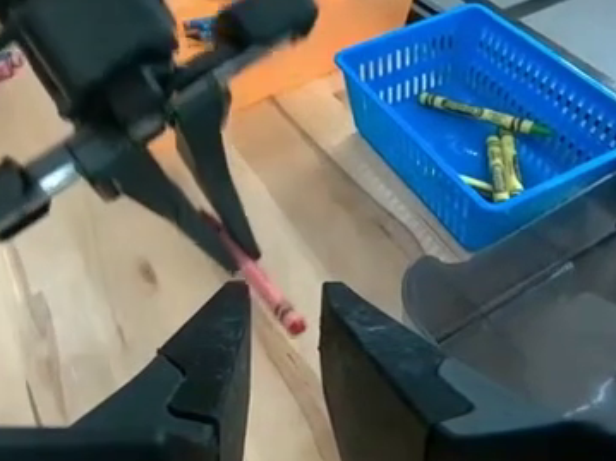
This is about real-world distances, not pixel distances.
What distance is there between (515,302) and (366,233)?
0.290ft

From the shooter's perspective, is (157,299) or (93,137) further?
(157,299)

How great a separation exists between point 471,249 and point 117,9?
22.7 centimetres

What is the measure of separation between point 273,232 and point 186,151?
10.4 centimetres

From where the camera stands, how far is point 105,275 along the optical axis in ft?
1.068

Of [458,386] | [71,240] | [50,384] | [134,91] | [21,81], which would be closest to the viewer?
[458,386]

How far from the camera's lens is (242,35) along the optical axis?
0.247m

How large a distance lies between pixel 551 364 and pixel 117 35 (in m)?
0.249

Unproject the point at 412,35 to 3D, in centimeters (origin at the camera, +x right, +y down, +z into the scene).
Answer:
(6.8, -12.9, 37.4)

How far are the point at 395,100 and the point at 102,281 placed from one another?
0.234 metres

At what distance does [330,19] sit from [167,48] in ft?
0.719

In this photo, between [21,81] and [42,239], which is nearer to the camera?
[42,239]

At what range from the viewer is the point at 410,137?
1.026 feet

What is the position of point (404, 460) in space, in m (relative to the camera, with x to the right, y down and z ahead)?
(0.012, 0.028, 0.071)

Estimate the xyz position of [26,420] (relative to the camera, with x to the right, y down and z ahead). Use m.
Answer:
(-0.144, 0.098, 0.272)

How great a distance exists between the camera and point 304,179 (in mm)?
370

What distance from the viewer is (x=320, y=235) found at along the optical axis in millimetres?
341

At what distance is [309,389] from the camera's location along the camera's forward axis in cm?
28.2

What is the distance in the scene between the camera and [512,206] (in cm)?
27.8

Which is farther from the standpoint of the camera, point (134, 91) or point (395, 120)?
point (395, 120)

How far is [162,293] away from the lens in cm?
31.7

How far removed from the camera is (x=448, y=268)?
0.819 ft

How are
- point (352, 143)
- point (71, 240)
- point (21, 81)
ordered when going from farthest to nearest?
1. point (21, 81)
2. point (352, 143)
3. point (71, 240)
